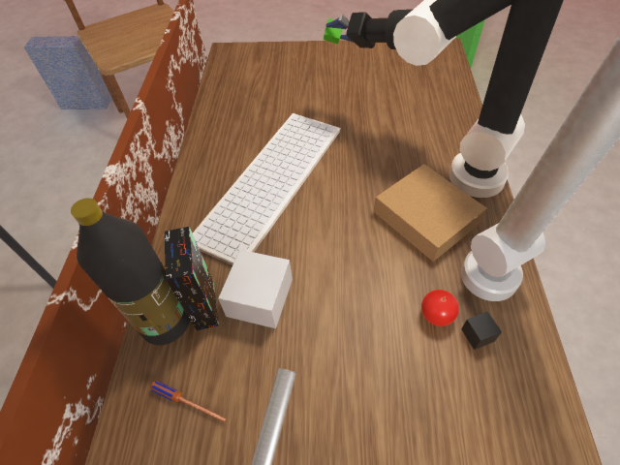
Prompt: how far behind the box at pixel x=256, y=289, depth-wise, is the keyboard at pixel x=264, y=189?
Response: Around 8.0 in.

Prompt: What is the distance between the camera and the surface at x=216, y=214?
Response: Around 34.4 in.

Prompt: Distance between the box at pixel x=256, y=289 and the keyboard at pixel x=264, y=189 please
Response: Around 10.8 in.

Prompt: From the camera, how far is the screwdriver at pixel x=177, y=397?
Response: Around 26.1 in.

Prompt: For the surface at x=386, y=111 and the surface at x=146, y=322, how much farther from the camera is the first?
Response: Around 16.4 in.

